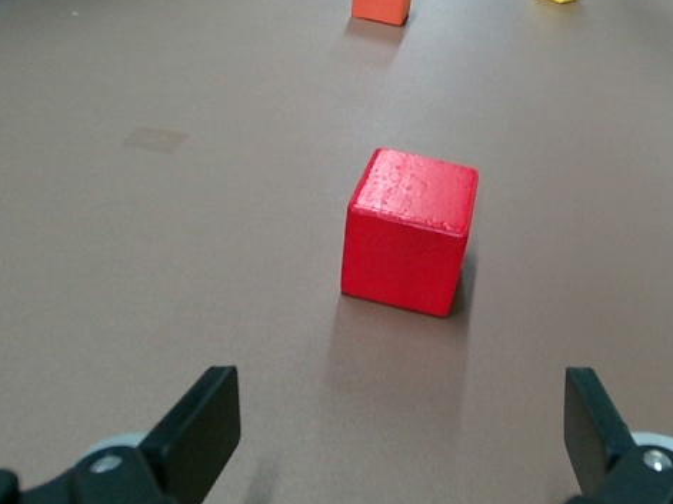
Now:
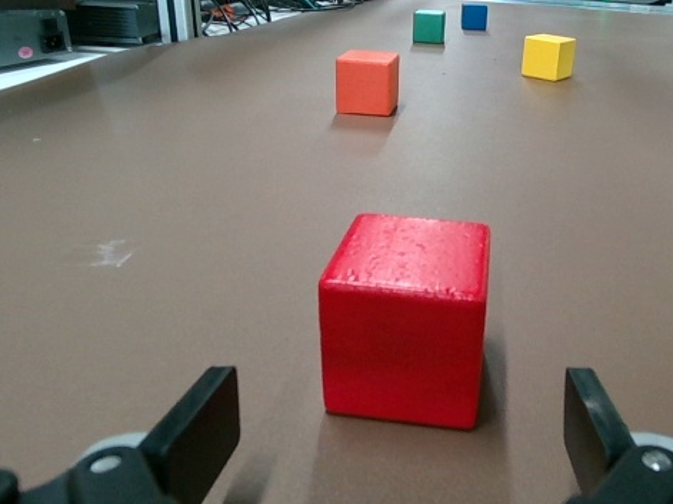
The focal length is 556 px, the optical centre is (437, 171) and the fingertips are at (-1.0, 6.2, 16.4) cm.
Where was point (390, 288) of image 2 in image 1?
[400, 216]
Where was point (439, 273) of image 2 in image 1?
[436, 208]
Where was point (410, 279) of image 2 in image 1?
[415, 210]
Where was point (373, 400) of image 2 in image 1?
[377, 290]
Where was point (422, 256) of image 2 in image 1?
[424, 192]
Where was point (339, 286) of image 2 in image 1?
[362, 210]
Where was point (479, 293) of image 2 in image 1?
[464, 229]
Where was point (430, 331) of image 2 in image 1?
[425, 251]
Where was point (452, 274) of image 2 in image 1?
[445, 211]
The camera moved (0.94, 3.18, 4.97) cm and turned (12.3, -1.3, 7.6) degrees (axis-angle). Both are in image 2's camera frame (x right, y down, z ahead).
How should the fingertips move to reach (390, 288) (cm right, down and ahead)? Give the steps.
In image 1: (400, 216)
Lens distortion: small
With the camera's turn undone = (400, 216) rotated by (-12.3, 1.3, -7.6) degrees = (426, 344)
Shift in y = 344 - 288 = 56 px
Pixels from centre = 344 - 171 = 173 px
Depth = (focal length * move down - pixels from centre * move ahead) / shift = (556 * 3.18 - 173 * 4.97) / 56 = (1768.08 - 859.81) / 56 = 908.27 / 56 = 16.2 cm
Right of the camera = (x - centre x) * depth / focal length = (390 - 437) * 16.2 / 556 = -1.4 cm
Down from the camera = (y - centre y) * depth / focal length = (288 - 171) * 16.2 / 556 = 3.4 cm
Offset = (right, down, depth) - fingertips = (-1.4, 3.4, 16.2) - (-1.0, 6.2, 16.4) = (-0.4, -2.8, -0.2) cm
Would the fingertips close on that exact spot? no
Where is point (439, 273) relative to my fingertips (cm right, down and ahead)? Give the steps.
In image 1: (436, 208)
Lens distortion: small
With the camera's turn undone = (436, 208) rotated by (-12.3, 1.3, -7.6) degrees = (462, 330)
Shift in y = 330 - 273 = 57 px
Pixels from centre = 330 - 171 = 159 px
Depth = (focal length * move down - pixels from centre * move ahead) / shift = (556 * 3.18 - 159 * 4.97) / 57 = (1768.08 - 790.23) / 57 = 977.85 / 57 = 17.2 cm
Right of the camera = (x - centre x) * depth / focal length = (439 - 437) * 17.2 / 556 = 0.1 cm
Down from the camera = (y - centre y) * depth / focal length = (273 - 171) * 17.2 / 556 = 3.2 cm
Offset = (right, down, depth) - fingertips = (0.1, 3.2, 17.2) - (-1.0, 6.2, 16.4) = (1.1, -3.0, 0.8) cm
Would the fingertips close on that exact spot? no
